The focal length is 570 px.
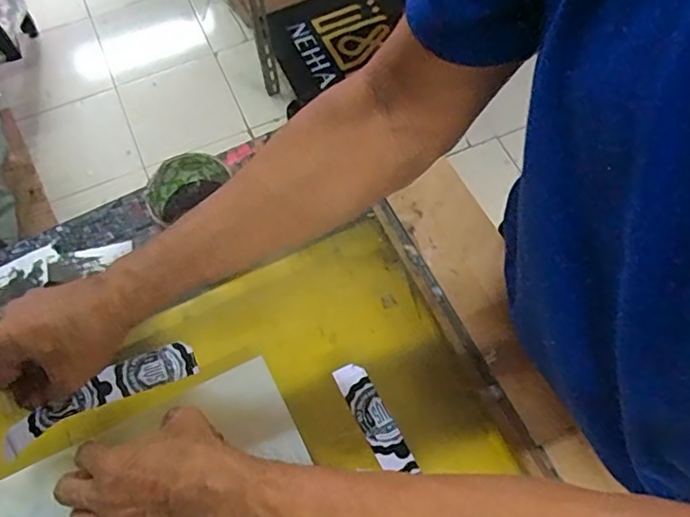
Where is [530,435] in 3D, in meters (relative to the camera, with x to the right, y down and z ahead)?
(0.150, 0.144, 0.473)

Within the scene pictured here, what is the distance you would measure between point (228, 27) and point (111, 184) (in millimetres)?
584

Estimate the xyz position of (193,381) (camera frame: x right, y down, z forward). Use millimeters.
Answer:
(-129, 105, 480)

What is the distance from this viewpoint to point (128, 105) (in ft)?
5.027

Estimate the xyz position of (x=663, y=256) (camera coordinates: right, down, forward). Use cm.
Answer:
(13.1, -0.1, 24.2)

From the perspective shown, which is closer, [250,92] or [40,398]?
[40,398]

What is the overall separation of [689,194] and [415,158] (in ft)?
0.647

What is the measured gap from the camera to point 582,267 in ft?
1.025

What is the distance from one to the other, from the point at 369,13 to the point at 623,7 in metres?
1.531

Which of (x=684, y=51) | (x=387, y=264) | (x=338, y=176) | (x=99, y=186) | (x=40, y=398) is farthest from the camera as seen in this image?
(x=99, y=186)

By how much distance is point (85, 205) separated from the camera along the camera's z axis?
4.683ft

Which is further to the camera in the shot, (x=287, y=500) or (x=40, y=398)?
(x=40, y=398)

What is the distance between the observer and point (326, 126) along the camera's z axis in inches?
15.35

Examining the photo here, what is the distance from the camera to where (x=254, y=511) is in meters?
0.330

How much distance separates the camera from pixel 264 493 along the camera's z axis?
332 mm

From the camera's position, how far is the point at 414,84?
0.363 metres

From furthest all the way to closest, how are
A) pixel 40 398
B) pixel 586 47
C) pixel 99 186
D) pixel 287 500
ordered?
pixel 99 186 → pixel 40 398 → pixel 287 500 → pixel 586 47

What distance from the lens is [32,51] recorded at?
1.575 m

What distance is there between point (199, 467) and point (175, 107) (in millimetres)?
1361

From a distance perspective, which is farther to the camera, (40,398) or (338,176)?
(40,398)

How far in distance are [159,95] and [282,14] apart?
16.49 inches

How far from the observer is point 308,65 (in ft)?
5.220

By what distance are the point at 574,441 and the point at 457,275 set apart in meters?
0.165
